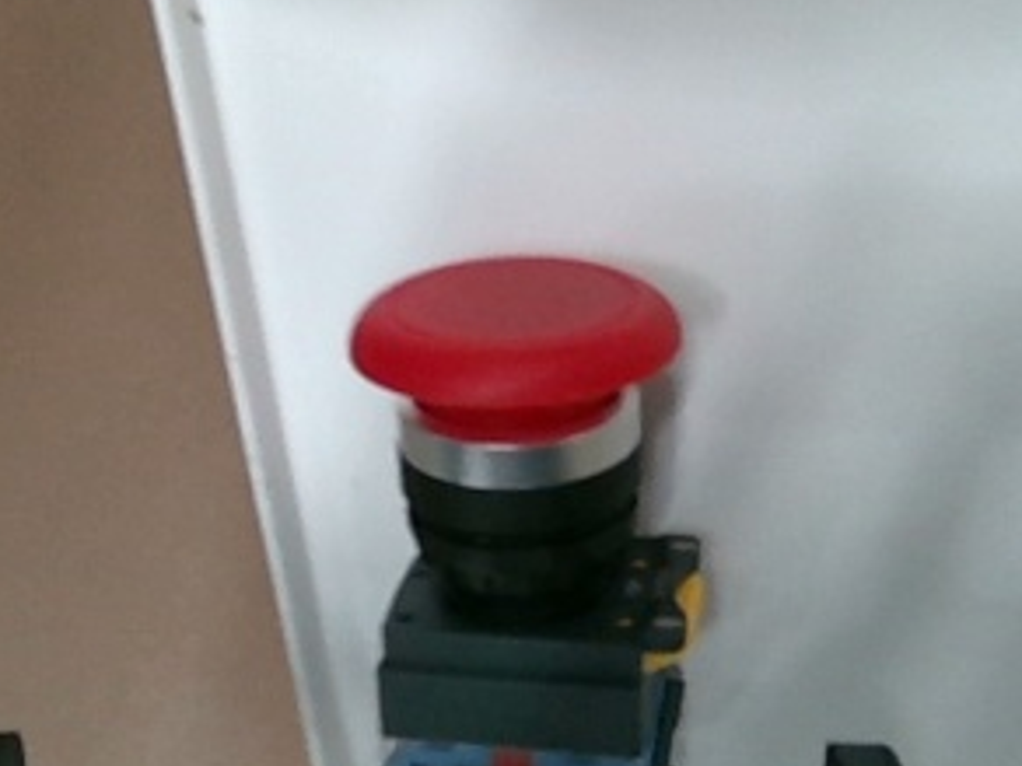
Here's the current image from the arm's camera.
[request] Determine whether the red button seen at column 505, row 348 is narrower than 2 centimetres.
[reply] no
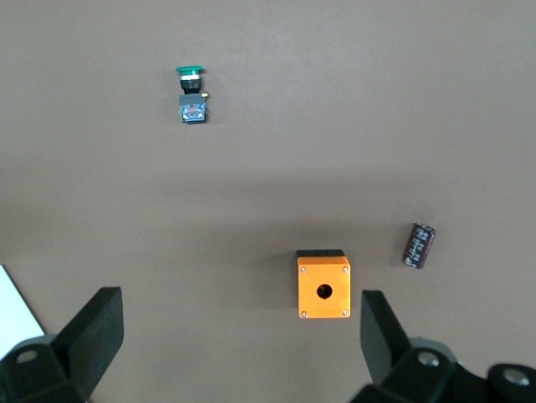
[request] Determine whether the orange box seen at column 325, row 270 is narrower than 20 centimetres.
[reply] yes
